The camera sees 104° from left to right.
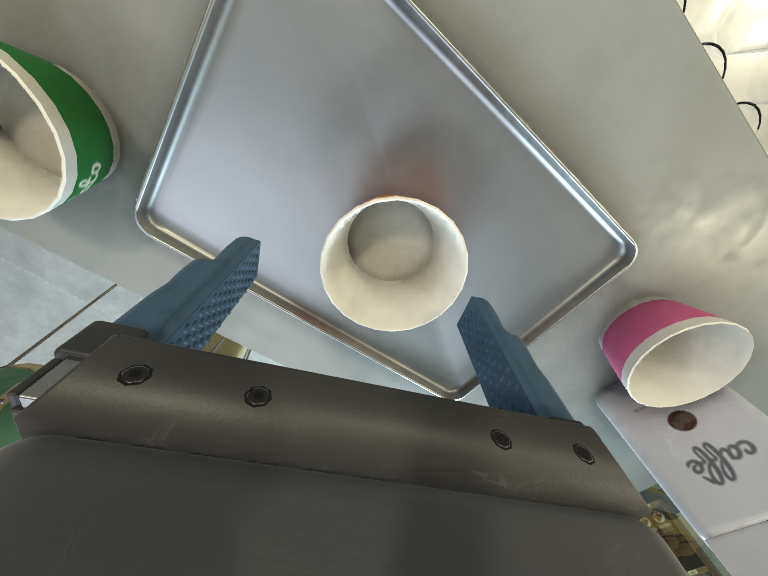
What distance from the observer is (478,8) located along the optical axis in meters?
0.158

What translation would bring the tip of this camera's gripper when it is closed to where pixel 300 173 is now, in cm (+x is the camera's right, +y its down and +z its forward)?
(-4.6, -7.3, 4.1)

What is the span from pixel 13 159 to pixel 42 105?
8.4 cm

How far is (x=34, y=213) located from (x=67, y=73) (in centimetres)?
7.9

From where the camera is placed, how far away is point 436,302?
0.194 meters

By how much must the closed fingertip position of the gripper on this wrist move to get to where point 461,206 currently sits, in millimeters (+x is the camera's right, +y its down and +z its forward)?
(62, -55, 54)

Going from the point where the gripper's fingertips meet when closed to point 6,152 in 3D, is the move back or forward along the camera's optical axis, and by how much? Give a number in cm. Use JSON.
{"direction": "forward", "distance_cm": 2.5}

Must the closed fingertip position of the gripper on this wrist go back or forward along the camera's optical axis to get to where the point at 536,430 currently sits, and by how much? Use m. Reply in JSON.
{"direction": "back", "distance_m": 0.084}

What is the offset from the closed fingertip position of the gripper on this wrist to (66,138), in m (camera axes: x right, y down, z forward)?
(-0.144, -0.071, -0.009)

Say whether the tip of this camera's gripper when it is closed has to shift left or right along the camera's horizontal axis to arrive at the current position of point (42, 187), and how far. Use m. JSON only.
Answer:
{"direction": "left", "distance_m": 0.197}

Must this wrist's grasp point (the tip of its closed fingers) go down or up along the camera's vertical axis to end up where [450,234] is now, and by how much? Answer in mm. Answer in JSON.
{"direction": "up", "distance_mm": 31}

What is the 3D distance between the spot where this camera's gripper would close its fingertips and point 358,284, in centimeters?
6.0

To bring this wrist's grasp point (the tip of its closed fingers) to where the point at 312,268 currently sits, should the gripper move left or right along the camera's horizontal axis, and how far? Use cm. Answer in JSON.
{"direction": "left", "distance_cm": 4.6}

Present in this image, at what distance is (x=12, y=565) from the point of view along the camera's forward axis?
3.0 centimetres

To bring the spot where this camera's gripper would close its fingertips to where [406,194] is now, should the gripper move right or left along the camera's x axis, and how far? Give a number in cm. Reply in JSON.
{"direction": "right", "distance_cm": 2.4}

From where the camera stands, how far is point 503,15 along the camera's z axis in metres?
0.160

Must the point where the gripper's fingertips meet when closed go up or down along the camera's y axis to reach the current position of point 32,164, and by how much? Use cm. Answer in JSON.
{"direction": "up", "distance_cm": 7.6}

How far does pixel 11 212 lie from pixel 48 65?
78 millimetres

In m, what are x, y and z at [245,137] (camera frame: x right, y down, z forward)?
(-0.084, -0.092, 0.182)

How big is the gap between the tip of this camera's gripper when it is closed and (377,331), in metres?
0.112
